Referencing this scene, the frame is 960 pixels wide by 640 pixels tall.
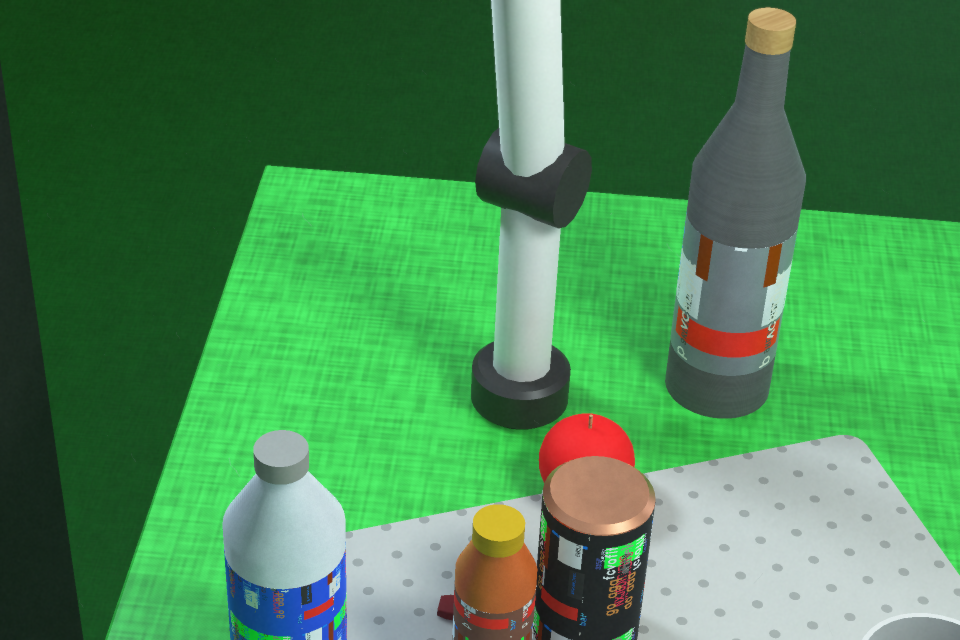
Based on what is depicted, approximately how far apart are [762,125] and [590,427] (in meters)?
0.23

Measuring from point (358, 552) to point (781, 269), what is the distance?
0.34m

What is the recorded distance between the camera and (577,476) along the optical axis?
1079mm

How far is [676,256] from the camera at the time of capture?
4.808 feet

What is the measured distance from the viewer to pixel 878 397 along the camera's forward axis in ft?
4.38

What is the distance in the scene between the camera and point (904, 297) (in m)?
1.43

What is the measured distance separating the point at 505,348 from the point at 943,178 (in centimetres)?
195.1

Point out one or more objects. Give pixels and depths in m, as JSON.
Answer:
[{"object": "bottle", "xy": [495, 579], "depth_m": 1.047}]

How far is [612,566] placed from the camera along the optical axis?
106.4cm

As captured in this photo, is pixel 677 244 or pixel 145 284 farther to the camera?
pixel 145 284

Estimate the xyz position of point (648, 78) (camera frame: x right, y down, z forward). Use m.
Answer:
(0.301, -0.431, 3.273)

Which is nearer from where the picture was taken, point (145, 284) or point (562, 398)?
point (562, 398)

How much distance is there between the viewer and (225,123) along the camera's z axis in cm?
310.5

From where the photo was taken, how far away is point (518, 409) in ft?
4.19

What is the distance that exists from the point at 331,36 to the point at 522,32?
230.8 cm

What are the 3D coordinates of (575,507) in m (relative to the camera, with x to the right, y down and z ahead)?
(0.055, 0.108, 1.058)

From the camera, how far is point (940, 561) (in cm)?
120.6
